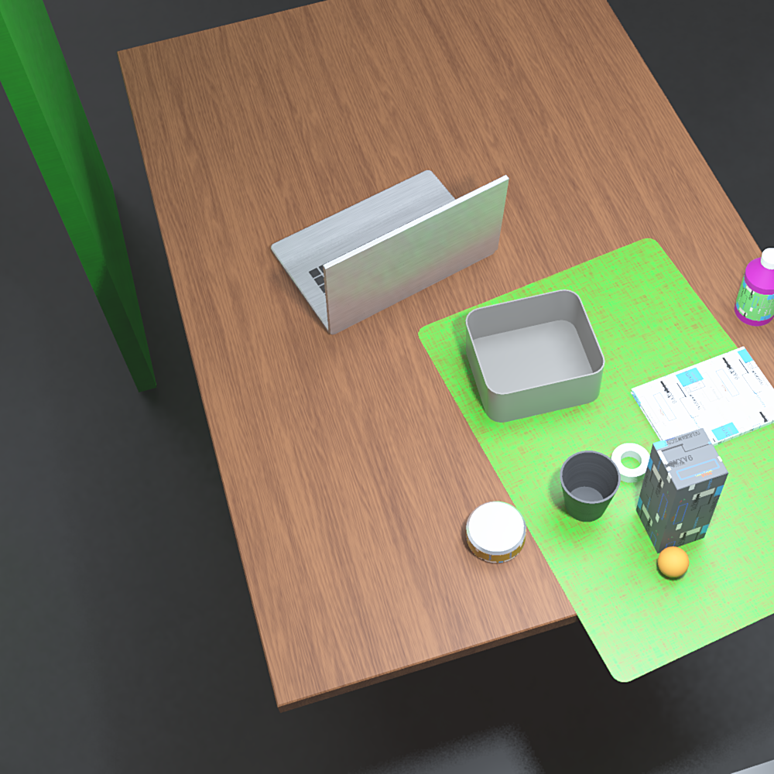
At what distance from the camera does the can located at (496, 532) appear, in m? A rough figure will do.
1.7

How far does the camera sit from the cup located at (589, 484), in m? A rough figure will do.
1.7

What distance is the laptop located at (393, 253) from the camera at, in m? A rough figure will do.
1.8

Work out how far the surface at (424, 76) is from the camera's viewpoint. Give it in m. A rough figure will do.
2.2

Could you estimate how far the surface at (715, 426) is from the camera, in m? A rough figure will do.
1.8

